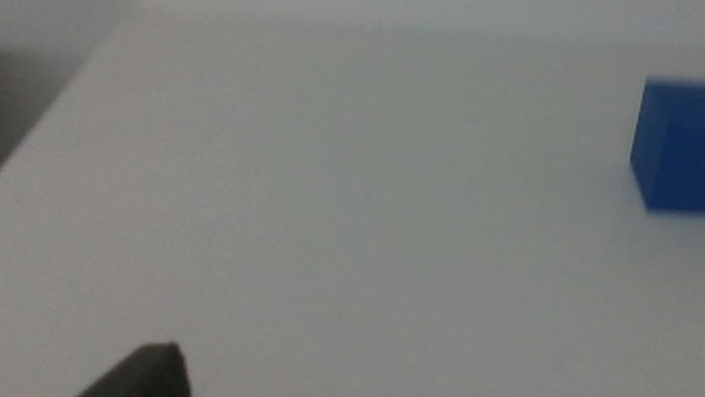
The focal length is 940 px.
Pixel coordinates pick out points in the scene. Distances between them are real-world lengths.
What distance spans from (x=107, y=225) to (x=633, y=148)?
0.863ft

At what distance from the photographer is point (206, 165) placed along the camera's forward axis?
1.619 feet

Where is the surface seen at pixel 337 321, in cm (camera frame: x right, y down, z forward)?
(-0.6, 5.0, 38.7)

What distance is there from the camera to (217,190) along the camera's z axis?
18.65 inches

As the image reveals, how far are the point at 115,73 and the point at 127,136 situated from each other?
0.271 ft

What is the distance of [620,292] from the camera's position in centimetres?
40.0

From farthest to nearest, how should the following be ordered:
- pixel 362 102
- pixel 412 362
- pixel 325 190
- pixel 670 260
pixel 362 102 > pixel 325 190 > pixel 670 260 > pixel 412 362

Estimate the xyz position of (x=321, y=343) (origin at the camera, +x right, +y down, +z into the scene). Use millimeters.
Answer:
(-12, 57, 376)

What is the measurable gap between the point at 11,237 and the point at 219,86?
0.565ft

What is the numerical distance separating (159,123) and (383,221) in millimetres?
157

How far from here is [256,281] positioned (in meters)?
0.411

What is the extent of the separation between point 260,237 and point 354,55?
8.37 inches

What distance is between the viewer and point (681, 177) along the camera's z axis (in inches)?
17.12

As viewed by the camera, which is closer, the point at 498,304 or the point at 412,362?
the point at 412,362

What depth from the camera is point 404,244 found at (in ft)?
1.416

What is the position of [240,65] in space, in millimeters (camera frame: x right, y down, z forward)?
(-70, -84, 600)

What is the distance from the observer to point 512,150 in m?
0.505

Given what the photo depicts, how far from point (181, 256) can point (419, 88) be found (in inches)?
8.13

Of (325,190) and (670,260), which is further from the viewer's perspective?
(325,190)

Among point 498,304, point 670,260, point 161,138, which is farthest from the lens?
point 161,138

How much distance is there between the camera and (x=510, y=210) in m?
0.454

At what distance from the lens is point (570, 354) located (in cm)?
36.7

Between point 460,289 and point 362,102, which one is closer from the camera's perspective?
point 460,289
